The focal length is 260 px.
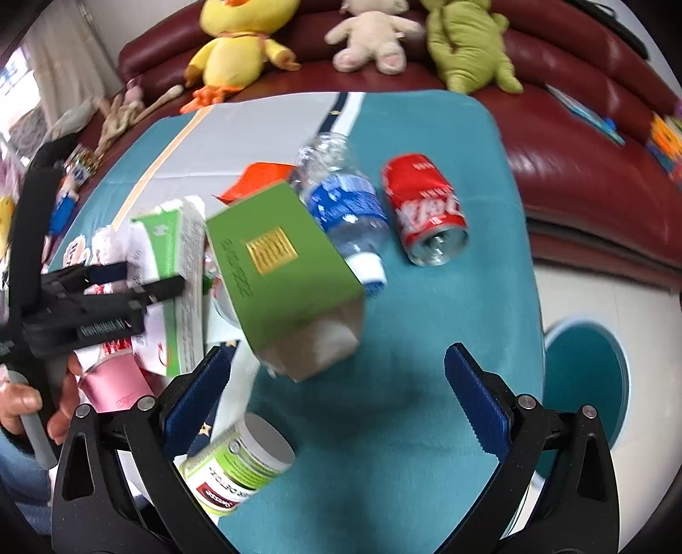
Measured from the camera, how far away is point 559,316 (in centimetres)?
60.3

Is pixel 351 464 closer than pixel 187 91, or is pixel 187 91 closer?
pixel 351 464

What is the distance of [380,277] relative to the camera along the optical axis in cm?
18.1

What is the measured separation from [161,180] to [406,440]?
1.634 ft

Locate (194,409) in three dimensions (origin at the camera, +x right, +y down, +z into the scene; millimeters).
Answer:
(-50, 47, 73)

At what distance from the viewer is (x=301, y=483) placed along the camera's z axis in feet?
0.505

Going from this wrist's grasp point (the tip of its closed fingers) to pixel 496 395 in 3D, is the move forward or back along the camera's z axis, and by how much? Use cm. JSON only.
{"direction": "back", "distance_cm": 6.3}

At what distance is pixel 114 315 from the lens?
107 mm

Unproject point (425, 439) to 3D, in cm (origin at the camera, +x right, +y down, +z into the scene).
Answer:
(6.5, 12.1, 15.7)

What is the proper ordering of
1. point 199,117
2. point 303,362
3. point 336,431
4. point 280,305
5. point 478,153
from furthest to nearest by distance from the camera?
point 199,117, point 478,153, point 336,431, point 303,362, point 280,305

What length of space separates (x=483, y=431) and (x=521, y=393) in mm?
141

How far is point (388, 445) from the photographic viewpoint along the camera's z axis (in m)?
0.160

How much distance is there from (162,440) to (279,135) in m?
0.396

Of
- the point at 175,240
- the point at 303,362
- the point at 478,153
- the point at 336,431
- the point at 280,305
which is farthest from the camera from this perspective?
the point at 478,153

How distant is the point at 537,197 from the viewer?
1.280ft

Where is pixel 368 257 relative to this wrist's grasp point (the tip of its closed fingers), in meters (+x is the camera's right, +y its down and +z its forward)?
(0.021, -0.049, 0.055)

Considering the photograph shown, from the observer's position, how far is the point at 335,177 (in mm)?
199

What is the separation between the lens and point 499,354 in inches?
6.68

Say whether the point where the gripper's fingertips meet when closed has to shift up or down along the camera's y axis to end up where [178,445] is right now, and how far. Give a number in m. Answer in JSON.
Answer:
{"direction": "down", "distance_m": 0.017}

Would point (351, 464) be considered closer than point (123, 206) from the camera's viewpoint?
Yes

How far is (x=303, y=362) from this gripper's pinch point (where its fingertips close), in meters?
0.032

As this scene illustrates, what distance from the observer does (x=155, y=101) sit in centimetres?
80.2

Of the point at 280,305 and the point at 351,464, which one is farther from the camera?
the point at 351,464

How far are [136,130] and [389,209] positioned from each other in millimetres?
1004

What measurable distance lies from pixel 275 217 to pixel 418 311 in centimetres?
13.3

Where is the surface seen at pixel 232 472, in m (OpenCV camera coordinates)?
(-0.066, 0.125, 0.122)

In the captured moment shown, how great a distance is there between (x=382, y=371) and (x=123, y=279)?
0.248 metres
